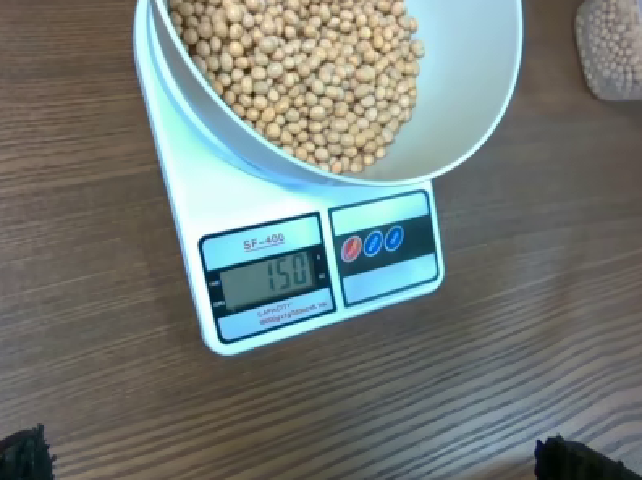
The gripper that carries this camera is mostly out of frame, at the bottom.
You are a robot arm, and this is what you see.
Required end-effector translation to the white bowl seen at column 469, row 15?
Getting the fingertips onto the white bowl requires moving 8.0cm to the right, 7.5cm up and 21.6cm forward.
Is the display located on the left relative to the gripper in this image? (yes/no)
yes
Quick one: fingertip distance to the scale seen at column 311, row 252?
The scale is located 19.1cm from the end effector's fingertips.
8cm forward along the gripper axis — would that still leave it short of the display? (yes/no)
yes
